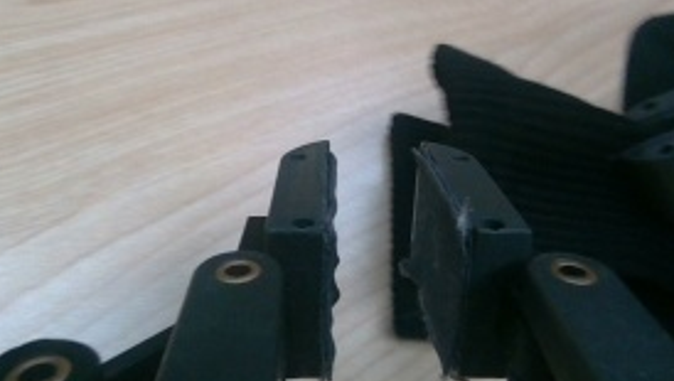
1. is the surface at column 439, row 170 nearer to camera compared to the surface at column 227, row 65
Yes
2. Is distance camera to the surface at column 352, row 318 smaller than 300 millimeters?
Yes
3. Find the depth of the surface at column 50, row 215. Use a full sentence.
The distance between the lens and the surface at column 50, row 215 is 143 millimeters.
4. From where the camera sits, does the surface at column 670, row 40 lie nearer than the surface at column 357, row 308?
No
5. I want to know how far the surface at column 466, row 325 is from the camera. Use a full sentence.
Measured from the camera, the surface at column 466, row 325 is 76 millimeters away.
